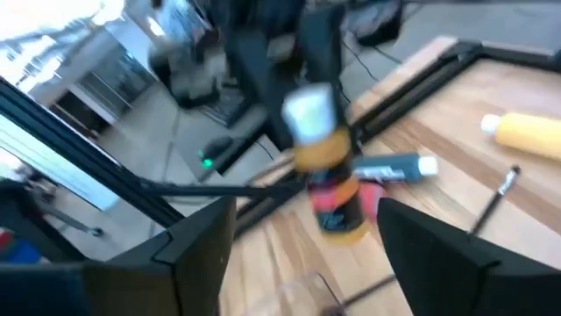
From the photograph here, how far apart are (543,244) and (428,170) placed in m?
0.165

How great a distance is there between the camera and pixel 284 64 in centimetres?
20.1

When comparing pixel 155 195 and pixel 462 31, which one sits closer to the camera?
pixel 155 195

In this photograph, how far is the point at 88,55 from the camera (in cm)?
456.2

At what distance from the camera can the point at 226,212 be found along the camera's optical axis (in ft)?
0.300

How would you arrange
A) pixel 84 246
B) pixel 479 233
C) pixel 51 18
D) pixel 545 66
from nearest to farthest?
pixel 479 233 → pixel 545 66 → pixel 84 246 → pixel 51 18

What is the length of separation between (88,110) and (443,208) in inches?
233.94

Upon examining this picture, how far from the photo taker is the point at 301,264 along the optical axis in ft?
1.670

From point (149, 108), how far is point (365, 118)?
18.581 ft

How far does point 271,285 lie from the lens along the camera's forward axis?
0.516 meters

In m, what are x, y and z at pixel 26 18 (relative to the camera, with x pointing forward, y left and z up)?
(3.866, 3.465, 1.912)

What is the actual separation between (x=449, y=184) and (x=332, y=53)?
0.373 metres

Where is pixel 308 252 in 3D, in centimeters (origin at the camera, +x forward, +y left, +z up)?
(51.9, -5.0, -17.0)

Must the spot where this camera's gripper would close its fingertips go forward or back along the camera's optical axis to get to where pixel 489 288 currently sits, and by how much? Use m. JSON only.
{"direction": "back", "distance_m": 0.052}

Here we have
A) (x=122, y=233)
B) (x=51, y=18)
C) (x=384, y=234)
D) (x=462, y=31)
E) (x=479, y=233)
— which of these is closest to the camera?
(x=384, y=234)

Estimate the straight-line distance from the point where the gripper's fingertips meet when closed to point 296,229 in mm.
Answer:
480

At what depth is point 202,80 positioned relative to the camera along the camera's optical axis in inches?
8.16

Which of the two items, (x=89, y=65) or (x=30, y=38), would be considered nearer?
(x=30, y=38)

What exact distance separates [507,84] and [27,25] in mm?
5419

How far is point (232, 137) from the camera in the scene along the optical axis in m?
0.911

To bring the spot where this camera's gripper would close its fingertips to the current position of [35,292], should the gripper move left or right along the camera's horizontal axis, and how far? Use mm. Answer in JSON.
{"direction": "left", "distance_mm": 42}

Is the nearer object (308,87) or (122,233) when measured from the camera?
(308,87)

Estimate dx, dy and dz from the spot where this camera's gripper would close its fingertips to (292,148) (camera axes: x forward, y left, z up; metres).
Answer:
(0.055, 0.004, 0.025)

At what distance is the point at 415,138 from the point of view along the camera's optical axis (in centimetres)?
55.1

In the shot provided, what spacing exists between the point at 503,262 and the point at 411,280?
2.9 cm

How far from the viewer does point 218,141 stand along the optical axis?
873 millimetres

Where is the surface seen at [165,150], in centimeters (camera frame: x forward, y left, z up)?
(407.0, 165.4, 12.5)
